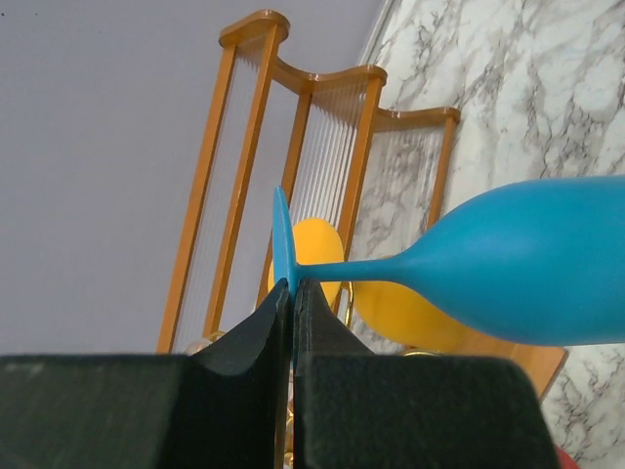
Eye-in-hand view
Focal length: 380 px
Operator: Estimate the camera's range to the spot at pixel [371, 310]. Roughly is fine.
Robot: Approx. 30 cm
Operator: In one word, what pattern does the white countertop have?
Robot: Marble
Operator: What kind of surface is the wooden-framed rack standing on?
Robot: It is standing on a white surface with grey marble-like veins.
Operator: What's the length of the vector from the slatted shelf at [256, 23] to the spot at pixel [533, 147]? Roughly is fine.
Robot: Approx. 37 cm
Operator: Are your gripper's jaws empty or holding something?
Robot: Holding something
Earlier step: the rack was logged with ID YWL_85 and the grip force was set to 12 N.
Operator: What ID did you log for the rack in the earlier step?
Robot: The rack was logged with ID YWL_85.
